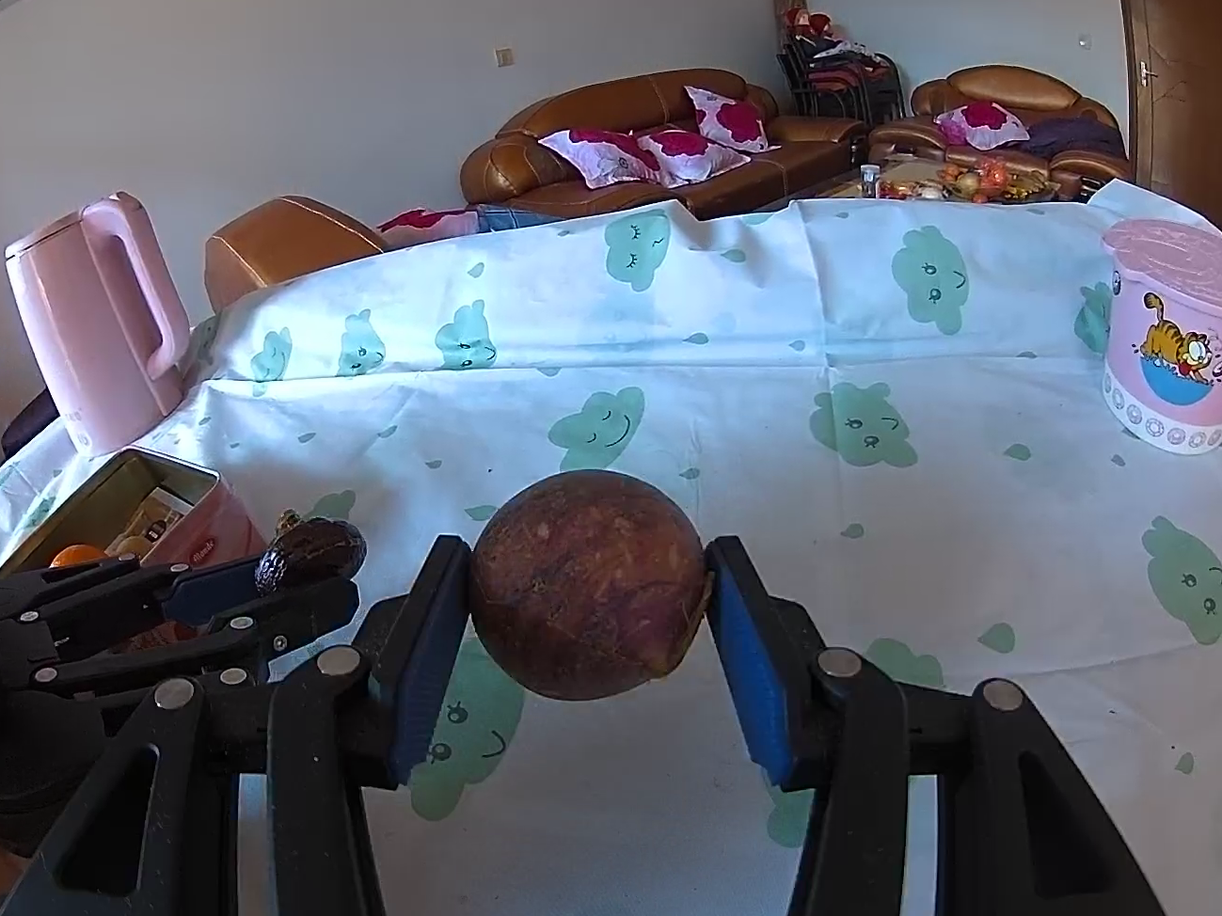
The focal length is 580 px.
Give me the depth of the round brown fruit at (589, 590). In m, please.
0.098
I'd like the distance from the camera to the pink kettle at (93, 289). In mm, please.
356
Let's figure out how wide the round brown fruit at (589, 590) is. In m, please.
0.046
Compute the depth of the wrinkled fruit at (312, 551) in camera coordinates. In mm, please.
167
